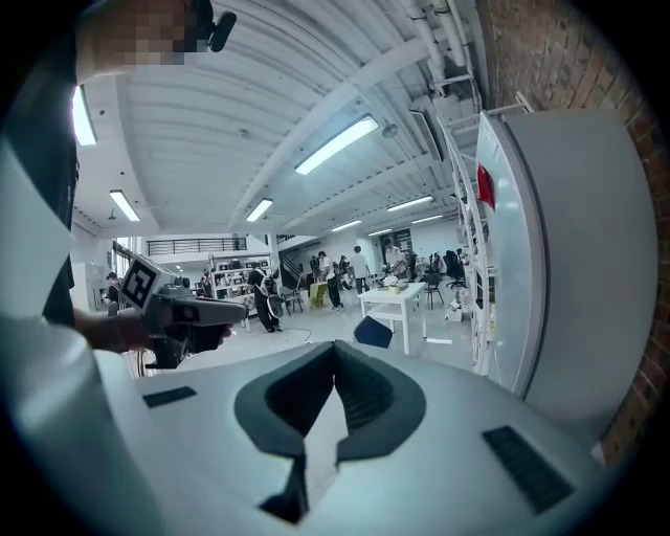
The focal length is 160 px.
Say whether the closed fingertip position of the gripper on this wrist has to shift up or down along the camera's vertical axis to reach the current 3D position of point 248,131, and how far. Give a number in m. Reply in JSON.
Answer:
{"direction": "up", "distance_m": 1.692}

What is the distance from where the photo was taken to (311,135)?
1.746 metres

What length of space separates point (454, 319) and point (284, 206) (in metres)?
4.284

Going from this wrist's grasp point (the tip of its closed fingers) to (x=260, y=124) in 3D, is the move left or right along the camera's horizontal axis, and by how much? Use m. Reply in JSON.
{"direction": "left", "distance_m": 0.860}

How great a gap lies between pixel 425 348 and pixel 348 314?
6.916 feet

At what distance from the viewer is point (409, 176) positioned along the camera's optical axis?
2.990m

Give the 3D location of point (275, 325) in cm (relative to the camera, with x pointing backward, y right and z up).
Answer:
(-312.3, -121.4, -127.2)

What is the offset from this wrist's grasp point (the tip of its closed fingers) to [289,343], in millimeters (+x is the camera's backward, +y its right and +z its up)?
(-2338, -728, -1271)

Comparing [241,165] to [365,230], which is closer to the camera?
[241,165]

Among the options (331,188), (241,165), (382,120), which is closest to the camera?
(382,120)

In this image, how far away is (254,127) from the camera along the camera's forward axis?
4.702 ft

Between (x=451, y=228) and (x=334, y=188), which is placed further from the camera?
(x=451, y=228)

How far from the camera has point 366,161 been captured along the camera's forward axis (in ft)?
8.095

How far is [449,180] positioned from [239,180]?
15.254 feet

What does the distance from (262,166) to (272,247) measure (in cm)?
283.5

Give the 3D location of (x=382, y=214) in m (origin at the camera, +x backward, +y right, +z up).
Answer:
(-4.639, 1.512, 1.564)

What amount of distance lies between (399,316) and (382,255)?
11.073 feet

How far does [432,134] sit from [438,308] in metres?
3.016

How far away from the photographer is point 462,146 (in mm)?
734

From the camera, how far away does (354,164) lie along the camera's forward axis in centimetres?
253.9

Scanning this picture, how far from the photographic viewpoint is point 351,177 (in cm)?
293.9

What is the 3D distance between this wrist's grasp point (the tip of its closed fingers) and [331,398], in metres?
1.572

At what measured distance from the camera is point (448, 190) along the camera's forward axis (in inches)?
138.93

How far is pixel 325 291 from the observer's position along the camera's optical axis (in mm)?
4743

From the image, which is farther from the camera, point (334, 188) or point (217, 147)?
point (334, 188)

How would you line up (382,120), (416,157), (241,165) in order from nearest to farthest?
(382,120), (241,165), (416,157)

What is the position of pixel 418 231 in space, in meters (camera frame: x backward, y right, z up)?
(-4.637, 2.692, 1.049)
